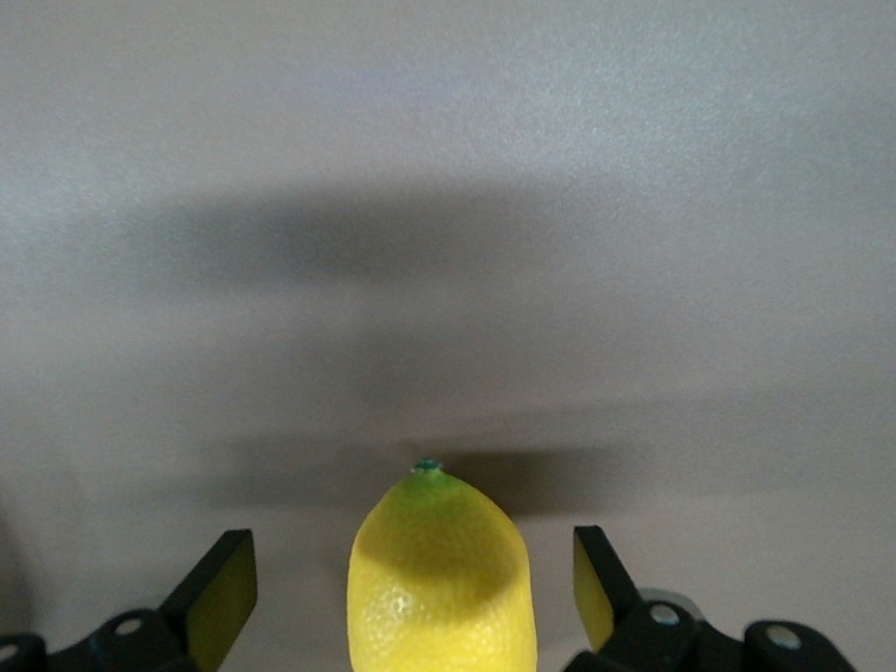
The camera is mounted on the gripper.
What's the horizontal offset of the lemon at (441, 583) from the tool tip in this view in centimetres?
Right 0.8 cm.
